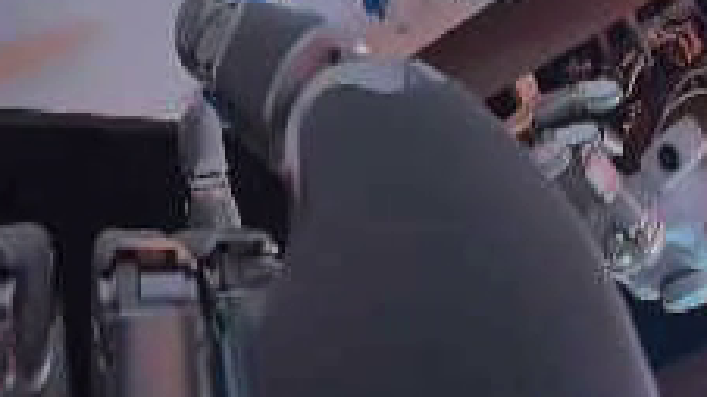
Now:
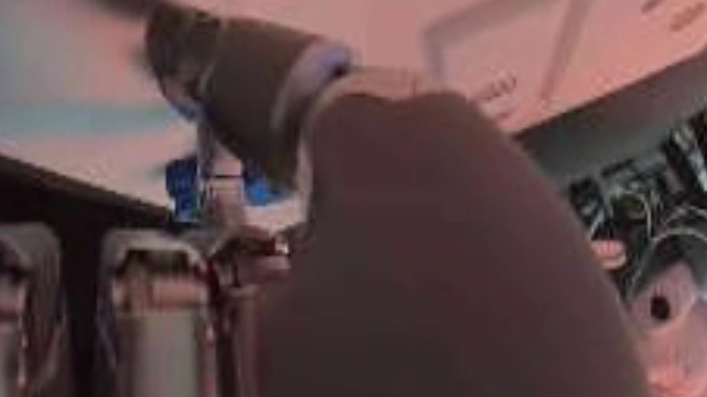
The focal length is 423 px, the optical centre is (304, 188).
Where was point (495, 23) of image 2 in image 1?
out of view
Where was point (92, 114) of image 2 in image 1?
[135, 62]
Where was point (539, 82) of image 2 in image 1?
out of view
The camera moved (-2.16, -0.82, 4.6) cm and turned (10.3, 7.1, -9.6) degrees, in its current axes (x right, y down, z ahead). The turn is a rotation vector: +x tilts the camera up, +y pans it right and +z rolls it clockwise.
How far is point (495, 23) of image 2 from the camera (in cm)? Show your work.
In image 1: out of view, so can't triangulate
Depth by eye: about 14.8 cm
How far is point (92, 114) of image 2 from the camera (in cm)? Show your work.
In image 1: (135, 62)
Lens distortion: too large to triangulate
Depth by eye: about 14.6 cm
